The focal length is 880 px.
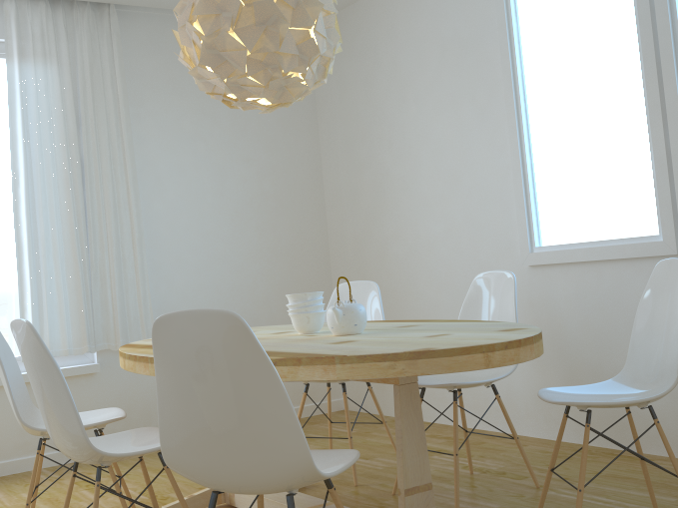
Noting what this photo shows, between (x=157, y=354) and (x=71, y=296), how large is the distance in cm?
313

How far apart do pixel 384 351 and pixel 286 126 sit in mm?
3837

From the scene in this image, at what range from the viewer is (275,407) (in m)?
2.04

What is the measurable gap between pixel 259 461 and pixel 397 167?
3.59m

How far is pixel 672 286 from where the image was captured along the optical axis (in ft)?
9.86

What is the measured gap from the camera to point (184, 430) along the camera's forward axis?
2.16 meters

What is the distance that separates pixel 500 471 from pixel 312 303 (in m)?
1.29

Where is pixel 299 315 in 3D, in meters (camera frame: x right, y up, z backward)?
(-0.15, -0.24, -3.41)

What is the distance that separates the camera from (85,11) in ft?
17.3

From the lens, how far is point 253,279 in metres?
5.85

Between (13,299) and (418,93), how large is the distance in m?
2.66

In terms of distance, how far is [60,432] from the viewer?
8.80 ft

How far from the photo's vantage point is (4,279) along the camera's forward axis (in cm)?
506

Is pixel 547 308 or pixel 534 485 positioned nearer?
pixel 534 485

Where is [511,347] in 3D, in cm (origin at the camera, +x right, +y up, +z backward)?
(47, -26, -244)

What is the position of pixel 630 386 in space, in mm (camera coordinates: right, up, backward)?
(1016, -462, -3104)

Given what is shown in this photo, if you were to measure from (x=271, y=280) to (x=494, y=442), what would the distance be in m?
1.97

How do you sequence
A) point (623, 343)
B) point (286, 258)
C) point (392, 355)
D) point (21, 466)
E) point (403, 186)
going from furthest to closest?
point (286, 258), point (403, 186), point (21, 466), point (623, 343), point (392, 355)

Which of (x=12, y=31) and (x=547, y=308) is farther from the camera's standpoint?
(x=12, y=31)

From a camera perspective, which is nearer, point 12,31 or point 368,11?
point 12,31

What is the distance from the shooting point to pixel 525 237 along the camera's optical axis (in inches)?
179

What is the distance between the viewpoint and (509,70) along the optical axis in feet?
15.0

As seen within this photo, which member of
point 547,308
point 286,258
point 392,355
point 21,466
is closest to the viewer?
point 392,355
